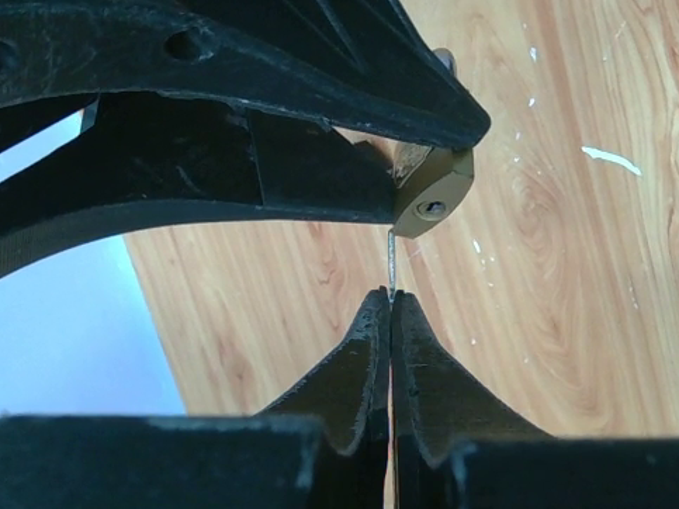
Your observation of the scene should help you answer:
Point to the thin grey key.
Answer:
(391, 262)

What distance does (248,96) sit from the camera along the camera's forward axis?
12.8cm

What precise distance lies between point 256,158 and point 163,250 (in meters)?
0.538

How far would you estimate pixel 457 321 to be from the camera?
16.51 inches

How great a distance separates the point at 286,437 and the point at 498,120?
1.115 feet

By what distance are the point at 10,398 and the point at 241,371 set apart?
0.796 ft

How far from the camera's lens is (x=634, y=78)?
0.287 metres

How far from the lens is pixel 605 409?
358 millimetres

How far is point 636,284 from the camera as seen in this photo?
1.048ft

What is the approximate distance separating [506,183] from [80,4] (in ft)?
0.969

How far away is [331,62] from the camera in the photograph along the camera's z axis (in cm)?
13.8

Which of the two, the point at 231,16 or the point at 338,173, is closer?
the point at 231,16

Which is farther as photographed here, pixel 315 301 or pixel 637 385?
pixel 315 301

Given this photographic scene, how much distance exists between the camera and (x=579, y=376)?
0.363 metres

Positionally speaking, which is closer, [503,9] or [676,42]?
[676,42]

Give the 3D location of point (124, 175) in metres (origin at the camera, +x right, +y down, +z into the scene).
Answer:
(-0.054, -0.020, 0.159)

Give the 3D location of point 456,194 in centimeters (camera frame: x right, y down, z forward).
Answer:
(3.2, -1.6, 16.2)

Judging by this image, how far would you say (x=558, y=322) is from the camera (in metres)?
0.362
